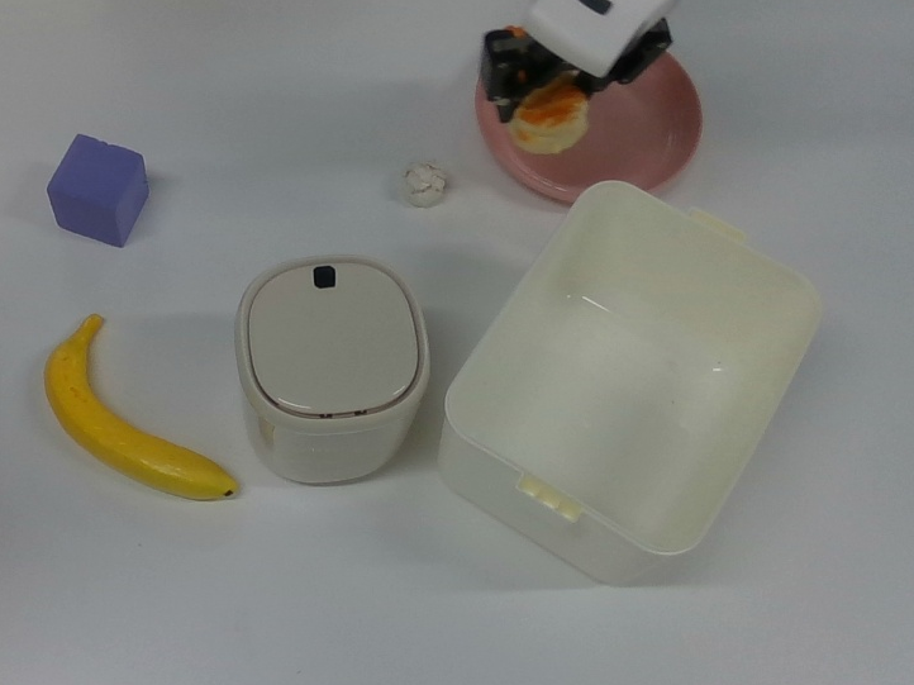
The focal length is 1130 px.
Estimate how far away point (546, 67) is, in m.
0.83
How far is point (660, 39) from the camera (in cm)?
83.5
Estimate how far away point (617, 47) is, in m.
0.70
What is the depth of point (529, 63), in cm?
85.2
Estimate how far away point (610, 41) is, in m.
0.70
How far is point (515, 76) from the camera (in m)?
0.87
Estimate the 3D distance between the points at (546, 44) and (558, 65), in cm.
2.2
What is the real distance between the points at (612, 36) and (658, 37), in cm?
15.5
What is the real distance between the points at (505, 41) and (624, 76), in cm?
11.9
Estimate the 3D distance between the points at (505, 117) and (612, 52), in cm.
20.5
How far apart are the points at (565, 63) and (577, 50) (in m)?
0.12
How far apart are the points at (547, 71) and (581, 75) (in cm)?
7.7
